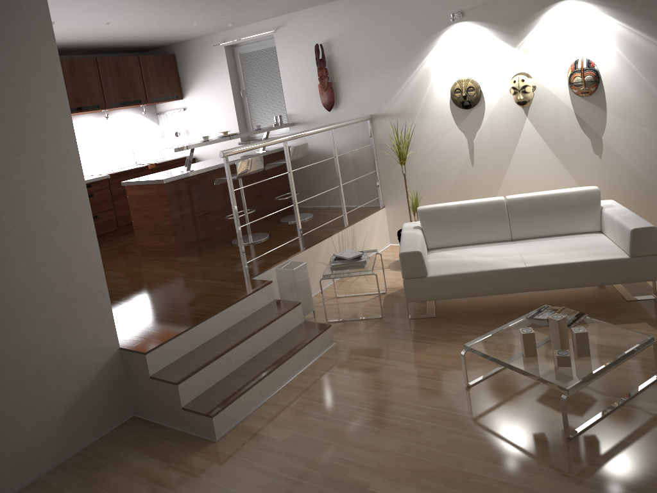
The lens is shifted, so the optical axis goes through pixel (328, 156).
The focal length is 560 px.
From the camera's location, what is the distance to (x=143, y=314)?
405 cm

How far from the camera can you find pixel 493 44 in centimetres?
536

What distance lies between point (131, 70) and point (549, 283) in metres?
5.58

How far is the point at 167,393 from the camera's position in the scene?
333 cm

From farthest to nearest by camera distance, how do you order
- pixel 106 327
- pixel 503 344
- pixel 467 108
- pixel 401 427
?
pixel 467 108 → pixel 106 327 → pixel 503 344 → pixel 401 427

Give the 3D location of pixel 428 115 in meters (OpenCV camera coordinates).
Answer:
(1.04, -0.42, 5.87)

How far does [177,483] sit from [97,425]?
82cm

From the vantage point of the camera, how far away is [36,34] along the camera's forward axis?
3218 millimetres

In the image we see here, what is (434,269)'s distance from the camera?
423cm

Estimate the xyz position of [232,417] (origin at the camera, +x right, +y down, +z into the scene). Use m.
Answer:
(-0.56, 1.51, 3.25)

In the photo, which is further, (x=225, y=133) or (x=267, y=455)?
(x=225, y=133)

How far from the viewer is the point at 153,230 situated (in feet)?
18.7

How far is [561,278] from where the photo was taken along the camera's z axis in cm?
397

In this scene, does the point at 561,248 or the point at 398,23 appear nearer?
the point at 561,248

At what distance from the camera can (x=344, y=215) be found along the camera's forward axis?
573 cm

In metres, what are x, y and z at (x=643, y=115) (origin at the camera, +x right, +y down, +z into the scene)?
(2.67, -0.35, 4.76)

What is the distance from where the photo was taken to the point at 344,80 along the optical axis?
6362 millimetres

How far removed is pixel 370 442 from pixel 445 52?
383cm

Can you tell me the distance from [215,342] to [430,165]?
10.2 ft

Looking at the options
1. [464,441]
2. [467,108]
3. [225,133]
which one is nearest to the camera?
[464,441]

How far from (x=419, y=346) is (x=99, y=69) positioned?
16.8ft

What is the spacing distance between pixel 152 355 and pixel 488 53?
3.95m
